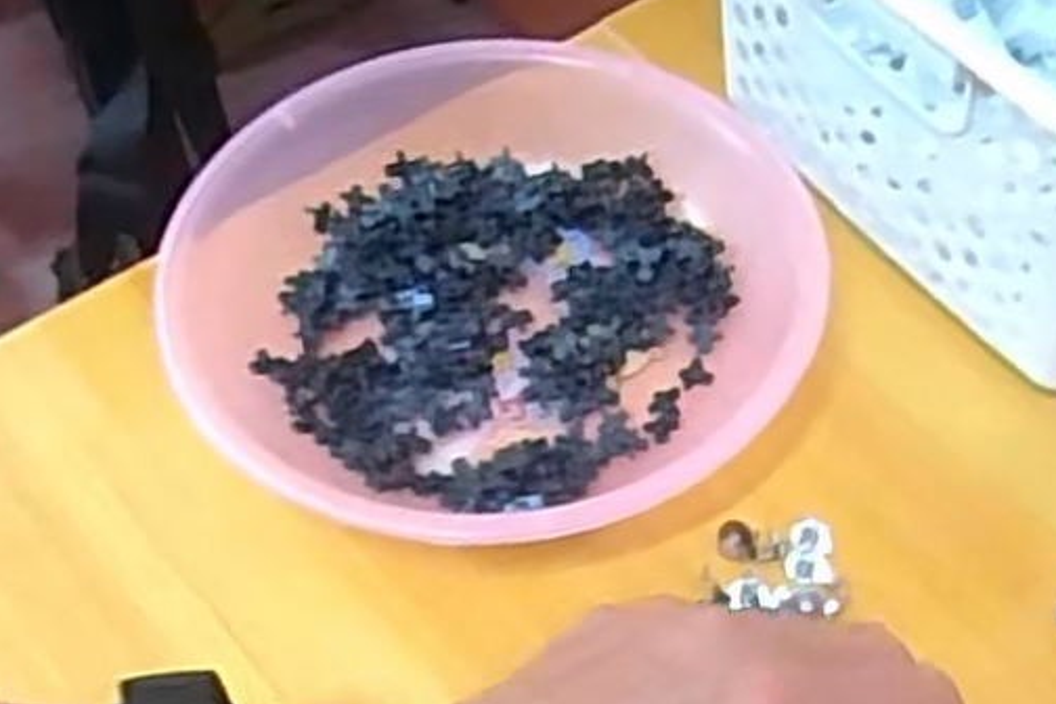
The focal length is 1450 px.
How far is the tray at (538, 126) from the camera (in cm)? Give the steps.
Endpoints: (152, 290), (832, 290)
Physical size ≈ 21.0 cm
Size in the image = 832 − 152 = 680 px
Depth = focal length × physical size ÷ size in the image = 1450 × 21.0 ÷ 680 = 44.8 cm
